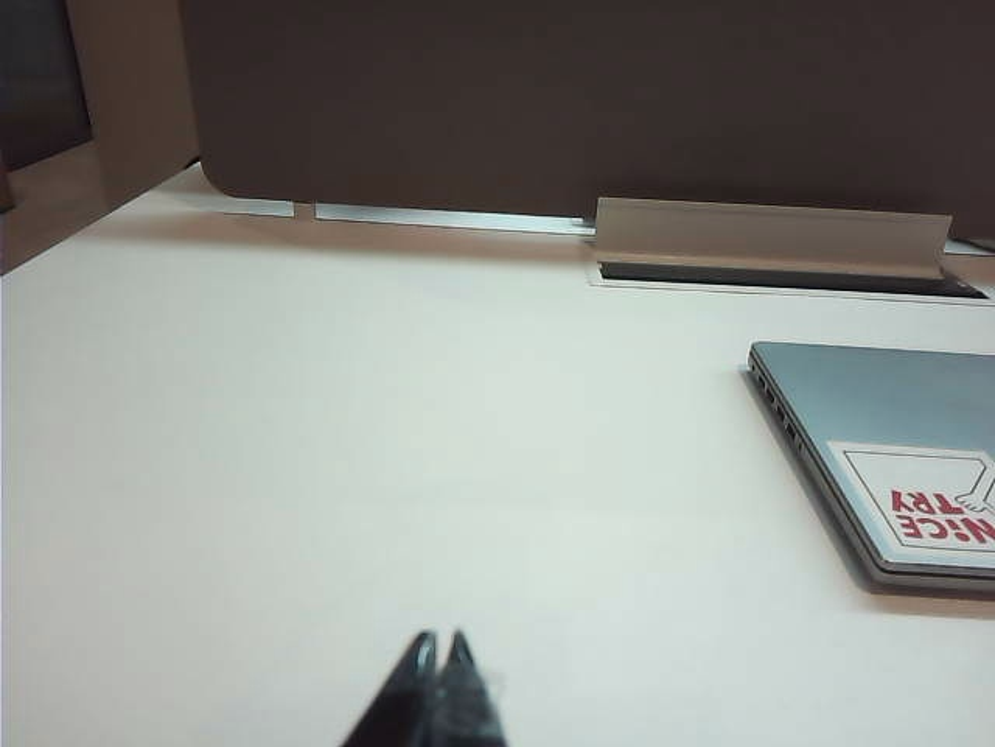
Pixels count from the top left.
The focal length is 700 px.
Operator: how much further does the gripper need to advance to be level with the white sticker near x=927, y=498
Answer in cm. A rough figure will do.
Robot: 22 cm ahead.
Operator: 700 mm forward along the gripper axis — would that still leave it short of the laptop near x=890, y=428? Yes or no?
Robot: no
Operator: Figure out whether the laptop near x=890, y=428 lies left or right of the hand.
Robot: It's right for the laptop near x=890, y=428.
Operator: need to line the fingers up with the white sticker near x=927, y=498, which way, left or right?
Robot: Right for the white sticker near x=927, y=498.
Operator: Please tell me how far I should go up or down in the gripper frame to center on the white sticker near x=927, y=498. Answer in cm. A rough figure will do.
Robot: Go 15 cm down.
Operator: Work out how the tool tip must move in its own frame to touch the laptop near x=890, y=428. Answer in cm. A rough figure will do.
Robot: Shift 23 cm right, 15 cm down and 29 cm forward.
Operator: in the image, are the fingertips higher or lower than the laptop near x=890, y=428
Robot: In the image, the fingertips appear lower than the laptop near x=890, y=428.
